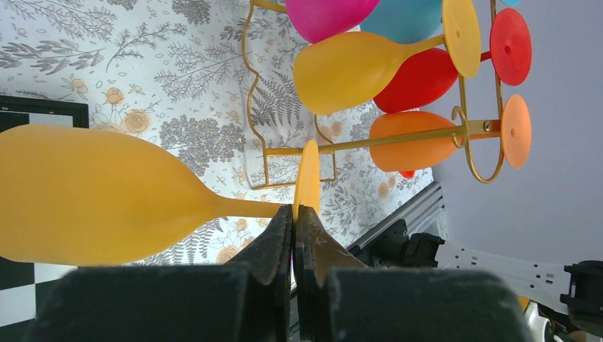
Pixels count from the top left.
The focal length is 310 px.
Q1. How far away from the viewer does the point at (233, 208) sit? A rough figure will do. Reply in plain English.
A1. 6 inches.

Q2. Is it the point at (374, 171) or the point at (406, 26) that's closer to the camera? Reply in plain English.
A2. The nearer one is the point at (406, 26).

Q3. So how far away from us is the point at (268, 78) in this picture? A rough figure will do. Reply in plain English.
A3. It's 21 inches away.

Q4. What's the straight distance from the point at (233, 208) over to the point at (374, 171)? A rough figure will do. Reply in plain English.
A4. The distance is about 23 inches.

